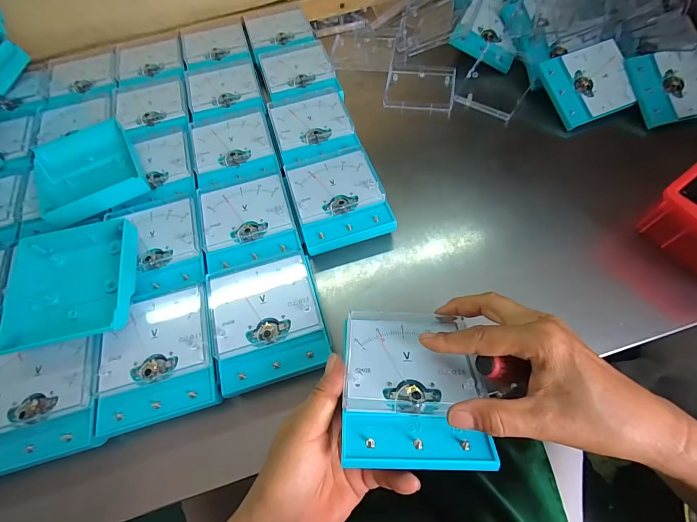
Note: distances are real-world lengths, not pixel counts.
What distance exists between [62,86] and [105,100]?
0.290 ft

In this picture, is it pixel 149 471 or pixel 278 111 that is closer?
pixel 149 471

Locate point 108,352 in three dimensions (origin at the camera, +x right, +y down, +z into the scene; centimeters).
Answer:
(-21.7, 8.3, 30.2)

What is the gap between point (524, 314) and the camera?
239 mm

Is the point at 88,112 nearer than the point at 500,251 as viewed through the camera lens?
No

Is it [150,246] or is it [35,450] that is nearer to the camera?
[35,450]

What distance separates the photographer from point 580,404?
191 mm

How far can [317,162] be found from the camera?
0.40 m

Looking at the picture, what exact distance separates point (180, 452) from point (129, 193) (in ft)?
0.94

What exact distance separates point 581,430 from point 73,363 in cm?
39.2

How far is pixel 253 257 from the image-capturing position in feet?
1.13

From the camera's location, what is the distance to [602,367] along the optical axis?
0.20 meters

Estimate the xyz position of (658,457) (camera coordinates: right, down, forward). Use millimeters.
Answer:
(170, 108, 184)

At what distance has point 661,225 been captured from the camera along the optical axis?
0.33 m

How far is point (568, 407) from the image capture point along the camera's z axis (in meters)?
0.19

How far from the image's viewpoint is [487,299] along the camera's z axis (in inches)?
10.10

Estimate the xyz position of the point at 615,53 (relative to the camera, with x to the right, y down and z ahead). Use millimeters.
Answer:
(348, -271, 437)

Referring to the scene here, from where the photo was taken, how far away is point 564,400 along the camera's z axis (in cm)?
19.4

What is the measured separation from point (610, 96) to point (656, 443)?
428mm

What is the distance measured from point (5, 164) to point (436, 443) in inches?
22.99

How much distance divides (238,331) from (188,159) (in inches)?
9.29

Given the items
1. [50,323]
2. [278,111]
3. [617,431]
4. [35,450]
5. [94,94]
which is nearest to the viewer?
[617,431]

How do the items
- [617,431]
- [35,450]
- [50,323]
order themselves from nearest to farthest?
1. [617,431]
2. [35,450]
3. [50,323]
